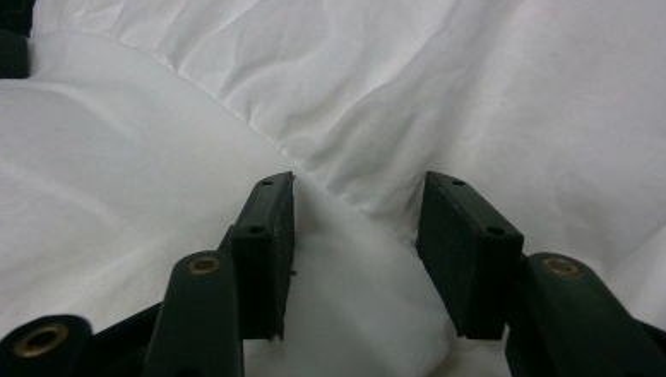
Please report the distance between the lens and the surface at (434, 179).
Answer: 10.0 cm
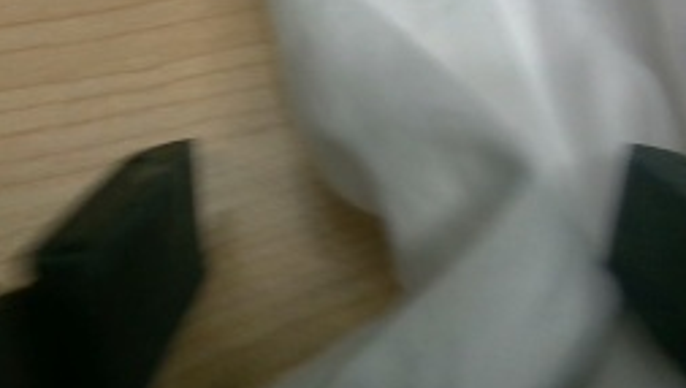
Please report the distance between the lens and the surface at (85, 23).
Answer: 13.9 cm
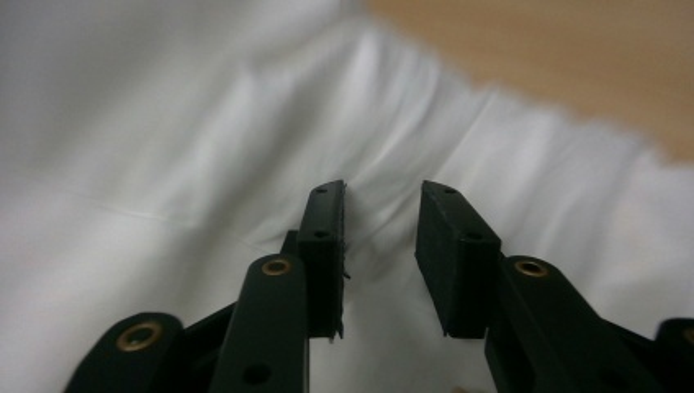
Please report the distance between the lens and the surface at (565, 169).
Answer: 15.8 cm
